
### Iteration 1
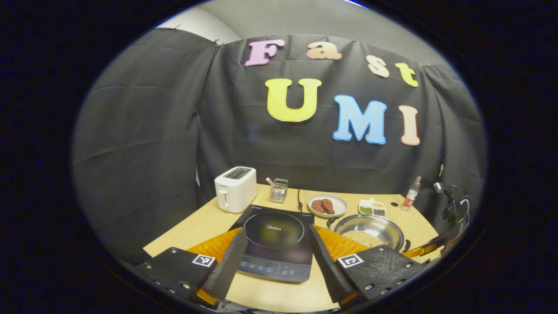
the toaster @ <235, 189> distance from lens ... 21.7 inches

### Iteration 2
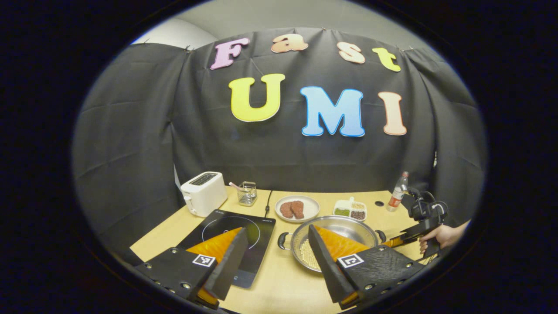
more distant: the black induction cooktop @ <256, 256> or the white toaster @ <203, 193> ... the white toaster
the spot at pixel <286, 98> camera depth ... 28.5 inches
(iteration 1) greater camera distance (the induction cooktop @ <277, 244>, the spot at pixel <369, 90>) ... the spot at pixel <369, 90>
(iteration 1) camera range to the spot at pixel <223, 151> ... 37.1 inches
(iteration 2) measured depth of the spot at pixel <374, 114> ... 26.1 inches
